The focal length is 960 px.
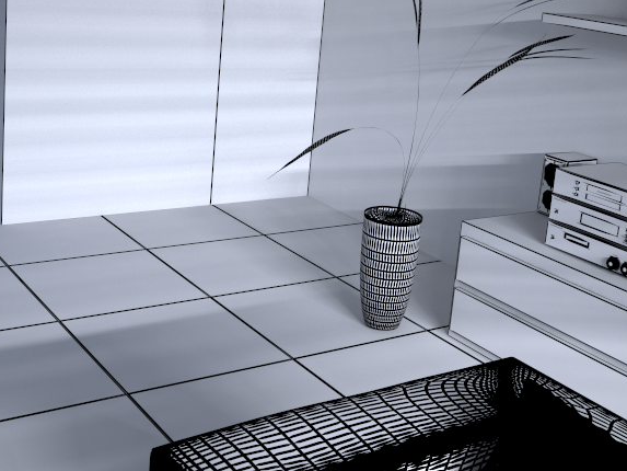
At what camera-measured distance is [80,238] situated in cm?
437

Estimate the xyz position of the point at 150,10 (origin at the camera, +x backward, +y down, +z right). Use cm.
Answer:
(-451, -106, -77)

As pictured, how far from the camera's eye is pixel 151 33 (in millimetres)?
4555

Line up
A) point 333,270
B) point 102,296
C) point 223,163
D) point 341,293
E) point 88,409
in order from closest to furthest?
1. point 88,409
2. point 102,296
3. point 341,293
4. point 333,270
5. point 223,163

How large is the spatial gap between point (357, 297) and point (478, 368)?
6.14ft

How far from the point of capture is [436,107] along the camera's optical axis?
4402 mm

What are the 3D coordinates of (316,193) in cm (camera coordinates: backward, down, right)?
(-529, -23, 2)

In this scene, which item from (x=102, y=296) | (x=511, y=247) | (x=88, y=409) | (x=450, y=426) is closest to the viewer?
(x=450, y=426)

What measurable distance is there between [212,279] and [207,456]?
235 centimetres

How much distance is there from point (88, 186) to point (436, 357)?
2010 mm

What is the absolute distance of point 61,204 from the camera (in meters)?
4.58

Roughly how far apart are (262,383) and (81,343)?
65 cm

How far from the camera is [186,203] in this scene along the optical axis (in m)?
4.95

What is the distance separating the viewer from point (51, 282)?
3.84 meters

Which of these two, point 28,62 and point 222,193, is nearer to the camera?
point 28,62

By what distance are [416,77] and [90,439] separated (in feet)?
7.97

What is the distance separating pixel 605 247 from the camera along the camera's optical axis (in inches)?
122

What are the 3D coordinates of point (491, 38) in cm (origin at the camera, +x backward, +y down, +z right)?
(-405, -84, 76)

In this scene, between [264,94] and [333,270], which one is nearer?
[333,270]

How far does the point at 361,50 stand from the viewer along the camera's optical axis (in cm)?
482

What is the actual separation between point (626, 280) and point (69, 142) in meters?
2.64

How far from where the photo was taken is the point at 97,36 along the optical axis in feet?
14.5
